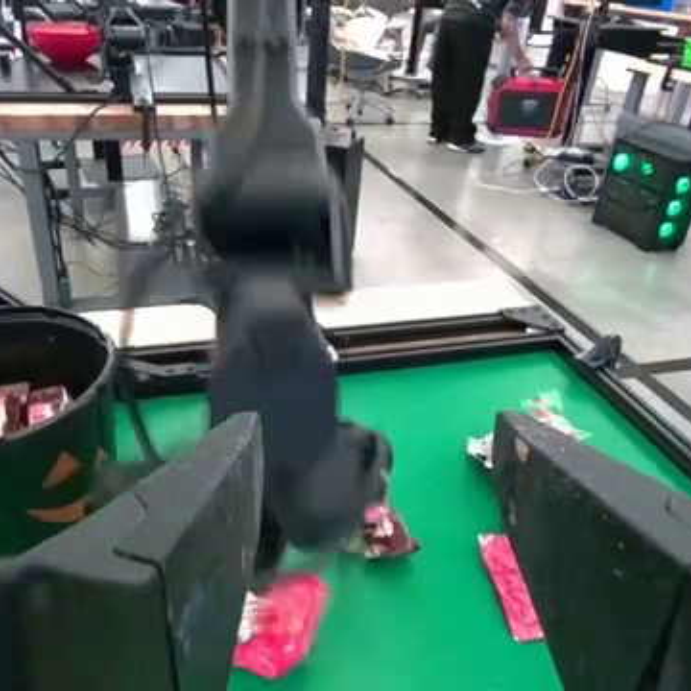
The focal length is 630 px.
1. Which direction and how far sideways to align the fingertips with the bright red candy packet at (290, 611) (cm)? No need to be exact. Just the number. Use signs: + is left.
3
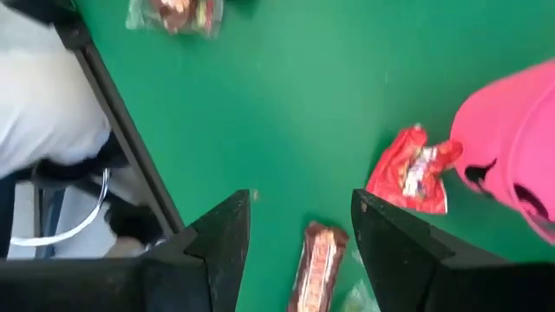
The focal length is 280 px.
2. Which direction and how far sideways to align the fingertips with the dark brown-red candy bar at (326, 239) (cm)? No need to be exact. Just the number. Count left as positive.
-3
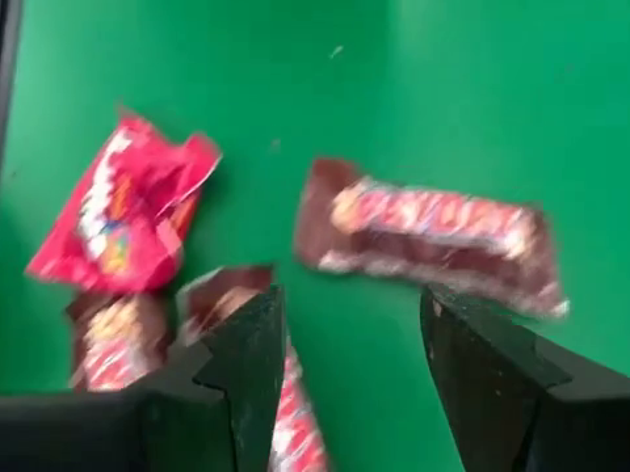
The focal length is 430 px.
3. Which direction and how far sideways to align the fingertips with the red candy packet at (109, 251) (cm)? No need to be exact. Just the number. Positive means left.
8
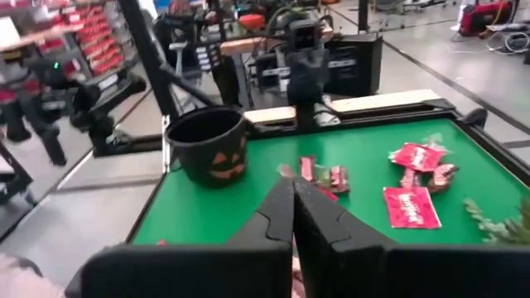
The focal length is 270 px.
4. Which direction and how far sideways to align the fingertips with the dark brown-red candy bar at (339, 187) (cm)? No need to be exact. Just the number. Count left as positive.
-13
